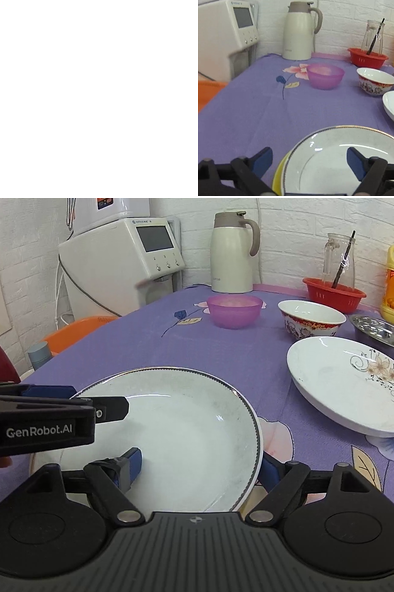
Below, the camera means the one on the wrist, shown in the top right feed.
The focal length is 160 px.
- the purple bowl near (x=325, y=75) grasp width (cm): 9
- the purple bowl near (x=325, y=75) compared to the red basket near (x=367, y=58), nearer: purple bowl
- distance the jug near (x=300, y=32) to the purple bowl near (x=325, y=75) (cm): 33
